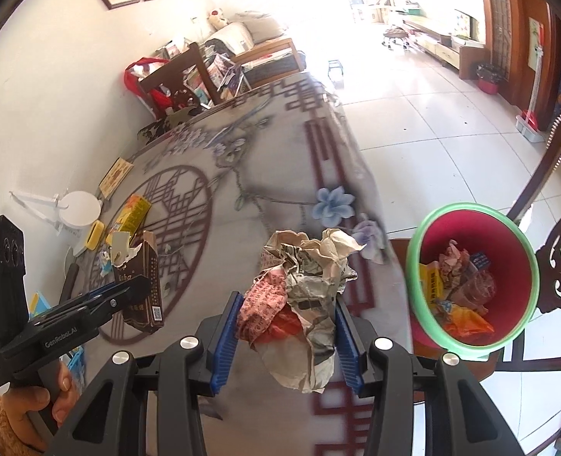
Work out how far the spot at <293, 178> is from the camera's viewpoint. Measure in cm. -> about 35.5 cm
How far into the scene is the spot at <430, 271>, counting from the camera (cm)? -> about 38.5 cm
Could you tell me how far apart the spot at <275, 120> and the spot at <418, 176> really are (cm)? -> about 99.1 cm
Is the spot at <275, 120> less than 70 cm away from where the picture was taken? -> yes
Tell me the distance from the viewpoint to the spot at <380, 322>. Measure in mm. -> about 210 mm
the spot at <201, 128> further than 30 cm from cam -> yes
